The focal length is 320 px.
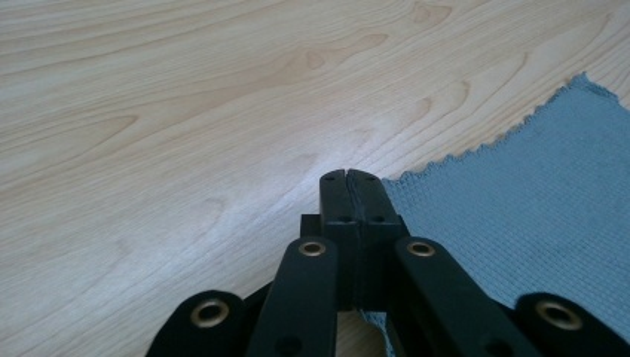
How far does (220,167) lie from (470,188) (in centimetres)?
12.7

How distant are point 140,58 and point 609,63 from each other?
319 millimetres

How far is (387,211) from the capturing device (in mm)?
86

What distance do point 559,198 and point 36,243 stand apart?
0.246m

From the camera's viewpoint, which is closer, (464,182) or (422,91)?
(464,182)

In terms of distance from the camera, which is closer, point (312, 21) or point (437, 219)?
point (437, 219)

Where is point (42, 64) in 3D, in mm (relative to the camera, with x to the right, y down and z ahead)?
(-143, -60, 168)

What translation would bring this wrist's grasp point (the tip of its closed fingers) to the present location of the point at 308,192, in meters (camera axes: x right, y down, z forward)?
(-0.013, 0.000, 0.042)

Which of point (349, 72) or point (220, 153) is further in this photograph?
point (349, 72)

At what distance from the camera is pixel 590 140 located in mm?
192

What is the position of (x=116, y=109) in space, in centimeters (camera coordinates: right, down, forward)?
(-10.0, -3.5, 16.2)

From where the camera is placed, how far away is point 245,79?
0.597ft

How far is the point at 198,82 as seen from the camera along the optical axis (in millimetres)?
177

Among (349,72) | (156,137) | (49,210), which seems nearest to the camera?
(49,210)

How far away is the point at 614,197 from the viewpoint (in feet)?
0.572

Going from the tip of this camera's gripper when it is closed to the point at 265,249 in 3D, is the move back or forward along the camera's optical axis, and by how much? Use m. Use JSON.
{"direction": "forward", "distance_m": 0.027}

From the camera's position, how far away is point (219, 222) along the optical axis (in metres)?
0.142

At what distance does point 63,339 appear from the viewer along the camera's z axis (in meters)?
0.114

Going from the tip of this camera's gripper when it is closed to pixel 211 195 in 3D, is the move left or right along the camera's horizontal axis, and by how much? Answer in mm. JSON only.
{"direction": "left", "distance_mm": 57}

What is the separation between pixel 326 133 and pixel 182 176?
75mm

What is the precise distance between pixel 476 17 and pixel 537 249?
0.179 m

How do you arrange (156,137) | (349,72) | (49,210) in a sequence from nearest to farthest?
1. (49,210)
2. (156,137)
3. (349,72)

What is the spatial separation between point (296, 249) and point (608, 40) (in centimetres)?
31.5

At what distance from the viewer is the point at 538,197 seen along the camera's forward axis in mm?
169

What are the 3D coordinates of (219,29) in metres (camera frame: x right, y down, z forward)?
(-0.058, -0.092, 0.198)

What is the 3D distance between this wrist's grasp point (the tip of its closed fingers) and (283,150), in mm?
61

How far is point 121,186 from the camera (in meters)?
0.144
